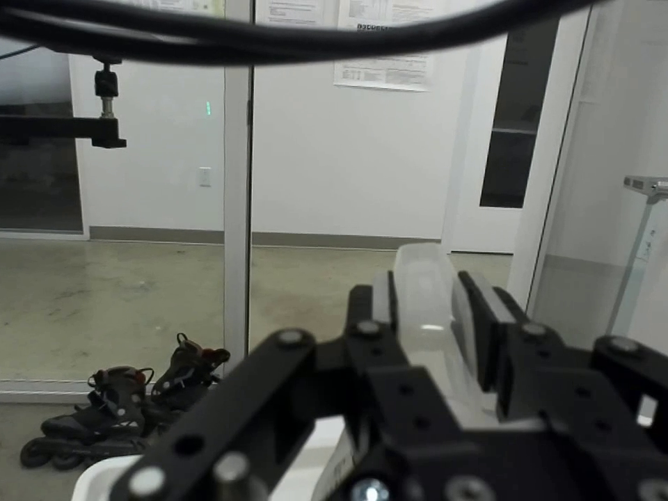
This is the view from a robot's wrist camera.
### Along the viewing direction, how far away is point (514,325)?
Roughly 13.4 centimetres.

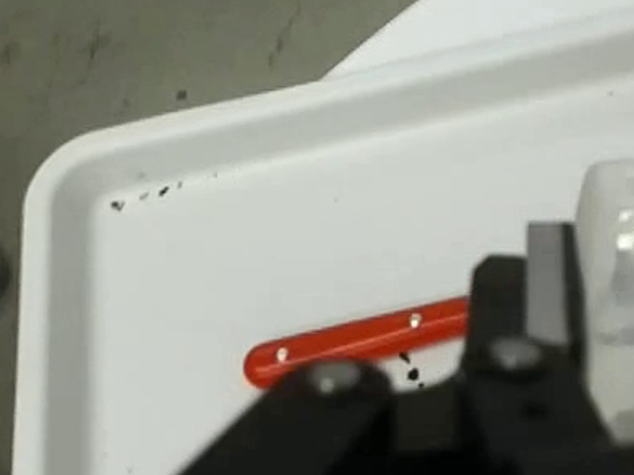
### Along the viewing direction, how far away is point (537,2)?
Roughly 49.1 centimetres.

